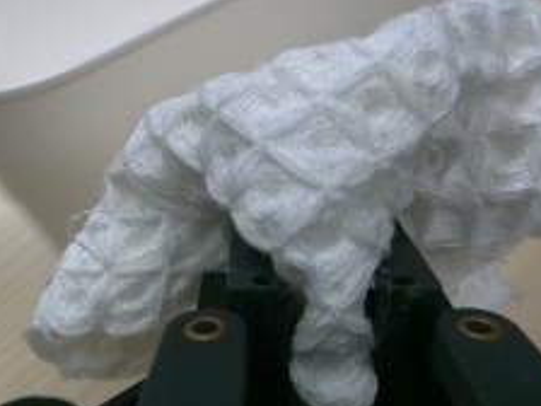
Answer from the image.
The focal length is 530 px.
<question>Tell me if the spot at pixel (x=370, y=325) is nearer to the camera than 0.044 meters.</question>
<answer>No</answer>
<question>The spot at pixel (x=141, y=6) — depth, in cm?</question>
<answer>32.6</answer>
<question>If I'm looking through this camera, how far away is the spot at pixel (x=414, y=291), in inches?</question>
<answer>3.0</answer>
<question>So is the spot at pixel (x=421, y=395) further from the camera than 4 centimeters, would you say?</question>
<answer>Yes</answer>
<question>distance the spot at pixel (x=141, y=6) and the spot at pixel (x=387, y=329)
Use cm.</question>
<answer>30.1</answer>
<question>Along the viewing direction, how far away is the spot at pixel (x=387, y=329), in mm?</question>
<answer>79</answer>
